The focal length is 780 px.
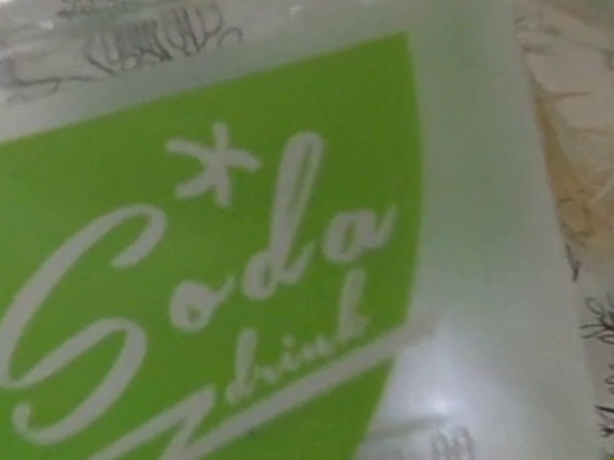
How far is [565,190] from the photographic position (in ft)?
0.355

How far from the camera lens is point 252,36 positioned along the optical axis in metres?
0.101

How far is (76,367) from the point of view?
59 mm

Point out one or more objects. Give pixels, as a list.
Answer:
- green-labelled soda bottle [198,303]

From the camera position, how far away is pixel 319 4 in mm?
100
